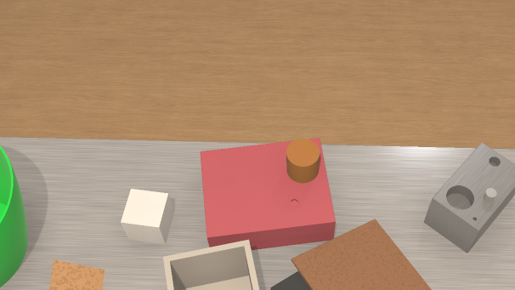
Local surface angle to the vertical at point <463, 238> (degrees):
0
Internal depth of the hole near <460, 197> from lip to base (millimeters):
19
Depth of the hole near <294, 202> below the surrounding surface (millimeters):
3
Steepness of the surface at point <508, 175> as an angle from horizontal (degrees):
0
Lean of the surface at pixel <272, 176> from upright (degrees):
90
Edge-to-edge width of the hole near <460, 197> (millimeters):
32
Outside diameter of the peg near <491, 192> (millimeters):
12
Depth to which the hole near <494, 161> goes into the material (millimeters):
12
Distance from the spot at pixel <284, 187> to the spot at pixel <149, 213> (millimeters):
160
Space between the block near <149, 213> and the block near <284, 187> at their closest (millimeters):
41
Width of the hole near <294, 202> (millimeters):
9
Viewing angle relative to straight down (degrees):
34
